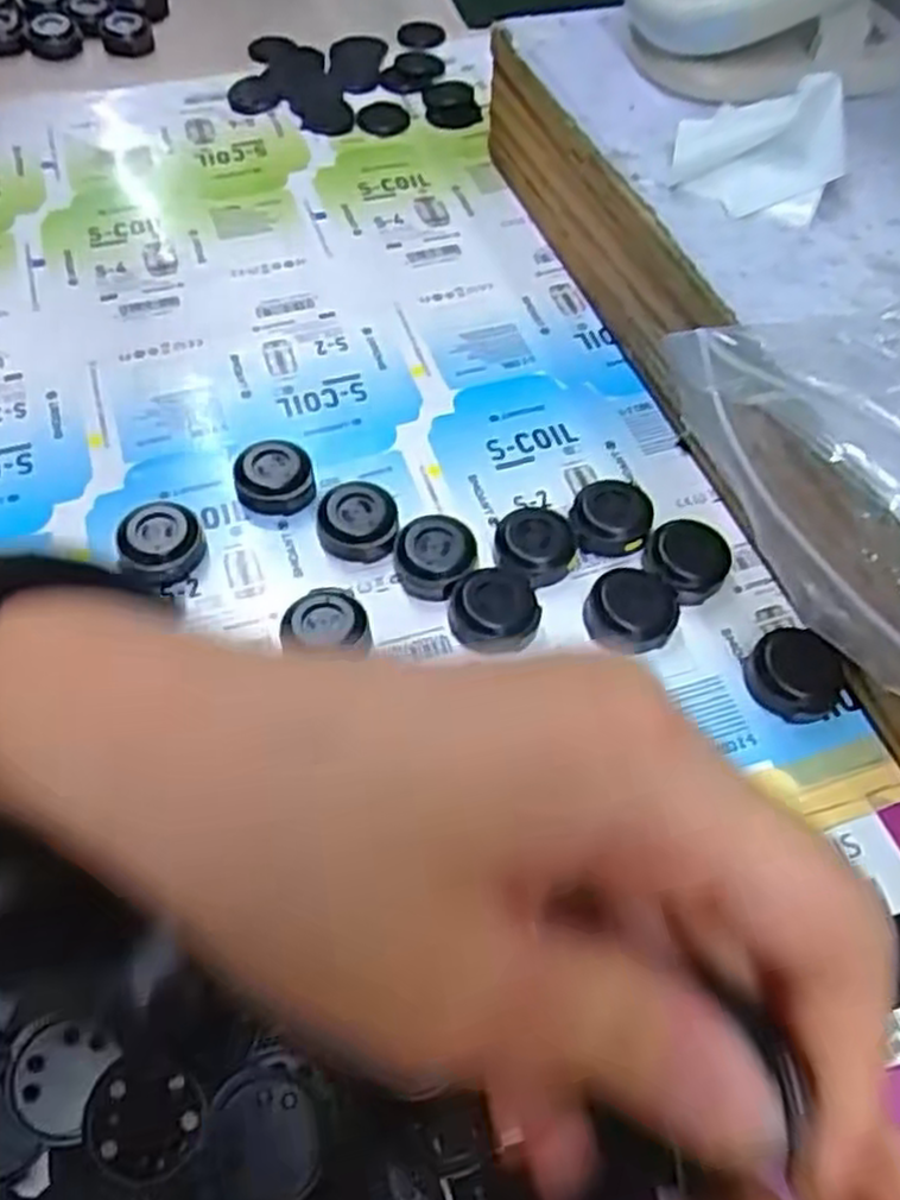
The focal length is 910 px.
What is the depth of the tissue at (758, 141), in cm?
35.2
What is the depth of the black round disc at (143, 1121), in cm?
22.3
